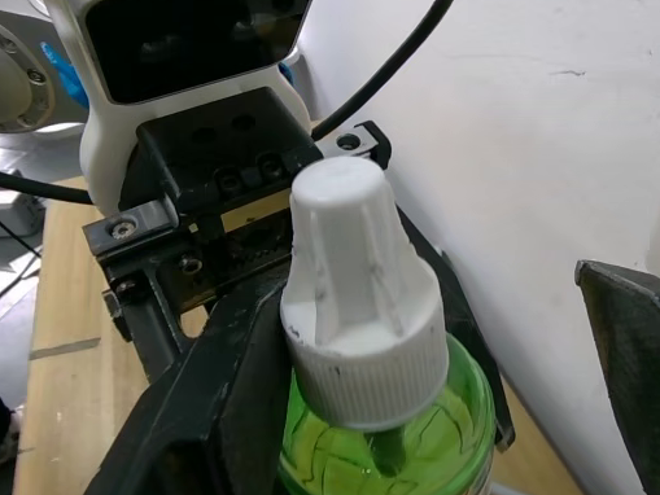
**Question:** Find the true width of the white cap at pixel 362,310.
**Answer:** About 2.5 cm.

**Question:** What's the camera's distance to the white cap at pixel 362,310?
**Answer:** About 7.7 cm.

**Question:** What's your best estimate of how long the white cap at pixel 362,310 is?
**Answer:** About 4.4 cm.

